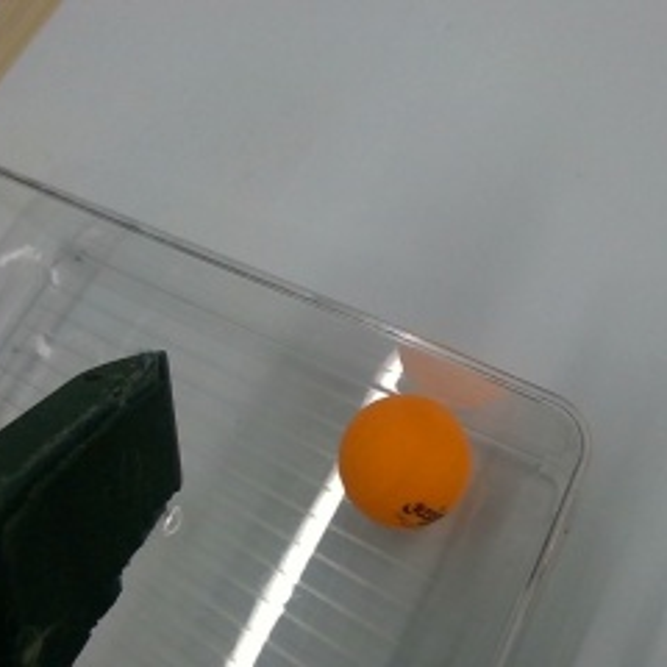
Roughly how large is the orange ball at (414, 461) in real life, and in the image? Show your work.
Actual size ≈ 3.9 cm
Opposite edges: (340, 461), (471, 461)
Apparent size = 471 - 340 = 131 px
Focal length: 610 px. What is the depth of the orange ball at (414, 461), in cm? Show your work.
Depth = focal length * actual size / apparent size = 610 * 3.9 / 131 = 18.2 cm
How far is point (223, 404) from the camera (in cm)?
23.7
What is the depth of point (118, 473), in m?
0.07
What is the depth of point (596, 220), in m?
0.23
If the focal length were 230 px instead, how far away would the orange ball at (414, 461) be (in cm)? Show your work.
Depth = focal length * actual size / apparent size = 230 * 3.9 / 131 = 6.8 cm
